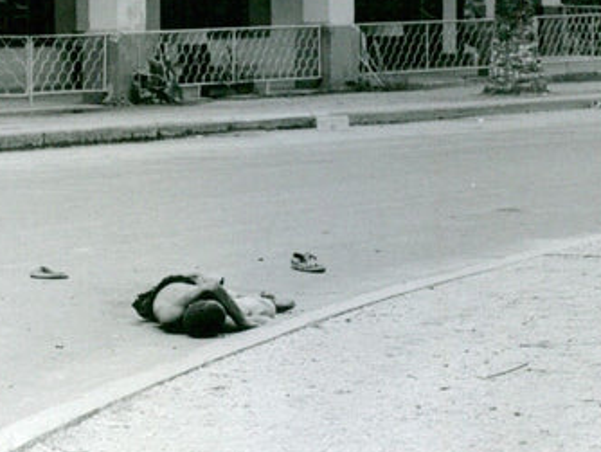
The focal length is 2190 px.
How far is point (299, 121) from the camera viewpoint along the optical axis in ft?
77.6

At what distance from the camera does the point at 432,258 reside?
1380 centimetres

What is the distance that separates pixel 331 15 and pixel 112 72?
11.3 ft

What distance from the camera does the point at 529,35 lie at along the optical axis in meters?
26.9

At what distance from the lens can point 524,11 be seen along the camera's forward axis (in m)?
26.9

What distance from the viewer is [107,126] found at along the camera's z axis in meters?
22.1

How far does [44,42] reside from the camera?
26735 millimetres

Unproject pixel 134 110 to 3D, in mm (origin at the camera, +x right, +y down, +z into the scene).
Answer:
(-1853, -1285, 24517)

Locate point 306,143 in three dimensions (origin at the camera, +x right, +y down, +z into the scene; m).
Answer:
(0.06, -0.81, 21.38)

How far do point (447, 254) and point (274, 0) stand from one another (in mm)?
16702

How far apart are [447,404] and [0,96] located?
16034 mm

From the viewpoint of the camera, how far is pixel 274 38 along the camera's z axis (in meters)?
28.0

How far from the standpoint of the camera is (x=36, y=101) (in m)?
24.8

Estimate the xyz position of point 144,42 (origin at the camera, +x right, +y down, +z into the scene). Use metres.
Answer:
(-1.81, -2.13, 25.53)

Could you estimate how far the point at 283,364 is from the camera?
9.95 meters
